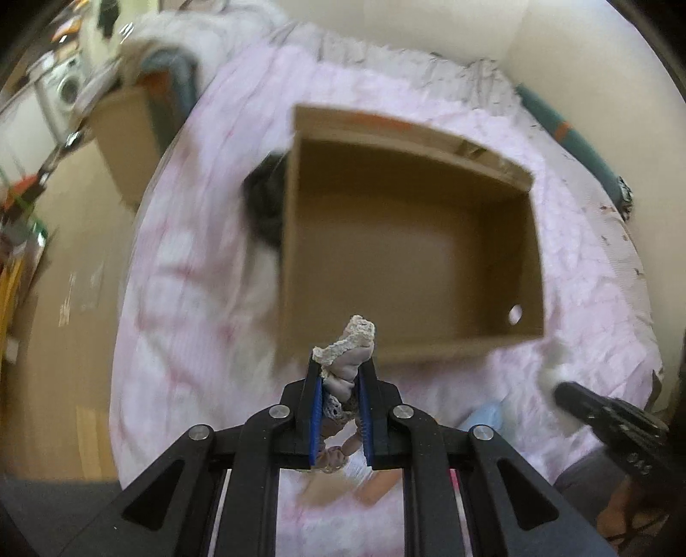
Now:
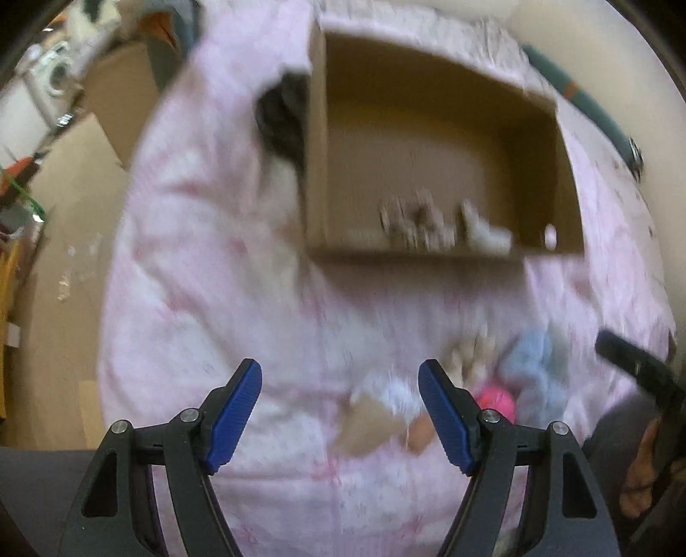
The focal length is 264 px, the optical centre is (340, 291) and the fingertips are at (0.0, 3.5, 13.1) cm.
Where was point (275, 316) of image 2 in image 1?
[255, 400]
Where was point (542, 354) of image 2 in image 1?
[490, 422]
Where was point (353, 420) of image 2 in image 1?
[315, 479]
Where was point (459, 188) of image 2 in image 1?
[429, 273]
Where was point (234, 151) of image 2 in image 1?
[223, 233]
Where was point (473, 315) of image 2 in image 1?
[425, 398]
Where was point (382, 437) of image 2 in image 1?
[338, 492]
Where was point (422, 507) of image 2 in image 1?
[372, 546]
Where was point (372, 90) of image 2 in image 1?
[347, 183]
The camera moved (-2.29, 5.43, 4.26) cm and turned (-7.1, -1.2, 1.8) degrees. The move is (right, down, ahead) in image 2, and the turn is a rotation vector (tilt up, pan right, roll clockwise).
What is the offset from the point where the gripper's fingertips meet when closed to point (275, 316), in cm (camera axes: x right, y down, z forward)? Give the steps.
Match in image 1: (255, 400)
Lens distortion: too large to triangulate
Depth ~ 19.5 cm
Right of the camera = (x - centre x) * depth / focal length = (275 - 340) * 19.5 / 264 = -4.8 cm
Down from the camera = (y - centre y) * depth / focal length = (316 - 291) * 19.5 / 264 = 1.8 cm
From the fingertips = (right, down, depth) - fingertips = (-4.8, 1.8, 19.5) - (0.0, 3.5, 13.1) = (-4.8, -1.7, 6.4) cm
If I closed now, would that point be between the fingertips? no
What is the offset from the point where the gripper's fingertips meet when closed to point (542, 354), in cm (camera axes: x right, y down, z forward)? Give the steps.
Match in image 1: (490, 422)
Lens distortion: too large to triangulate
Depth ~ 18.6 cm
Right of the camera ~ 18.6 cm
Down from the camera ~ 5.8 cm
From the fingertips = (right, down, depth) - fingertips = (18.6, 5.8, 18.6) - (0.0, 3.5, 13.1) = (18.6, 2.3, 5.5) cm
If I closed now, would that point be between the fingertips? no
